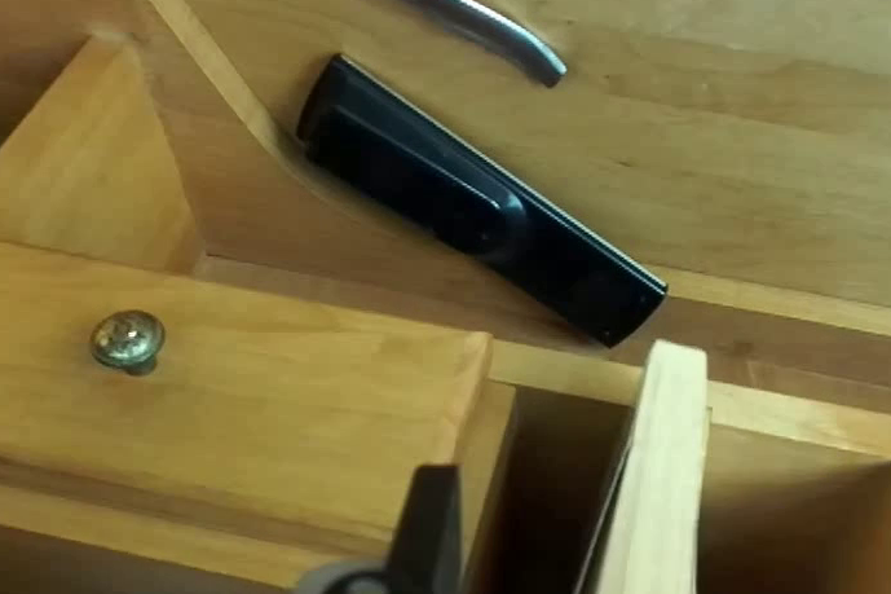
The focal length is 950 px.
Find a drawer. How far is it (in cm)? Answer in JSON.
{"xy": [264, 441], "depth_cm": 28.8}
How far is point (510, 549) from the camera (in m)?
0.42
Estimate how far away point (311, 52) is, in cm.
43.2
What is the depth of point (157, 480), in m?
0.28
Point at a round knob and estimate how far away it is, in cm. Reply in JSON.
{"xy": [127, 341], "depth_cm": 28.6}
